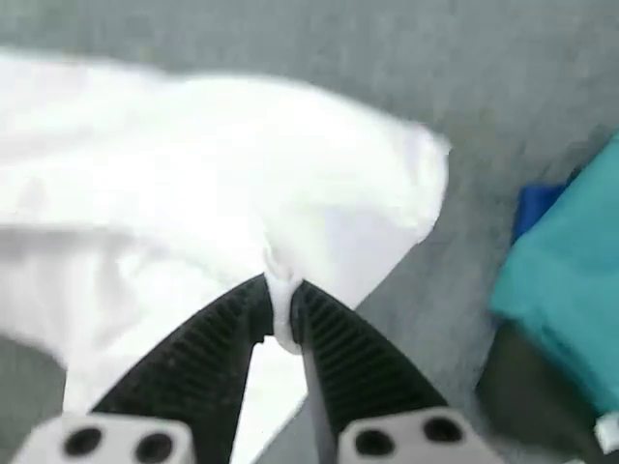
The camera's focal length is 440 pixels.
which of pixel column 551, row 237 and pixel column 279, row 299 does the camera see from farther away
pixel column 551, row 237
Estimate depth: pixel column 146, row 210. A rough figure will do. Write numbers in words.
twenty-three centimetres
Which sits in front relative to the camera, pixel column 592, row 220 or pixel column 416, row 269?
pixel column 592, row 220
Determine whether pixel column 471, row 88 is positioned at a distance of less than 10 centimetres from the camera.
no
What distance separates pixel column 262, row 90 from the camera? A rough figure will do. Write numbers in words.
twenty-four centimetres
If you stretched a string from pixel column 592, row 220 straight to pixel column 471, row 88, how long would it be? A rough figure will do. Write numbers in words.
nine centimetres
